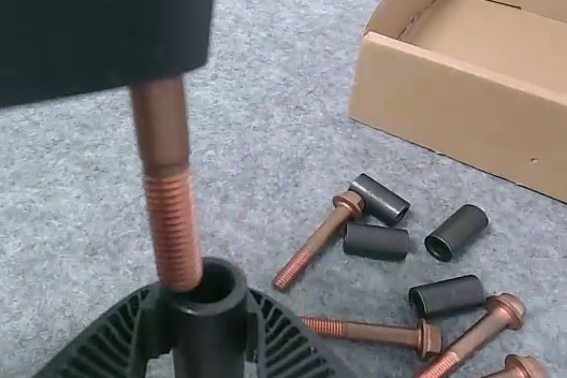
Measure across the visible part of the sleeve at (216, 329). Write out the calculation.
Real size ≈ 1.9 cm
Endpoints: (170, 335), (247, 326)
Apparent size = √((247 - 170)² + (335 - 326)²) = 78 px
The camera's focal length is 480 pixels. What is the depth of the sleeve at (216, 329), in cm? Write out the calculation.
Depth = focal length · real size / apparent size = 480 · 1.9 / 78 = 11.7 cm
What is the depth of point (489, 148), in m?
0.295
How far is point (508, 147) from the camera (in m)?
0.287
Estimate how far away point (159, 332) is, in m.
0.120
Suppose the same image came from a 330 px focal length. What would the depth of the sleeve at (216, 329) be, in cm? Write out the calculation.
Depth = focal length · real size / apparent size = 330 · 1.9 / 78 = 8.0 cm
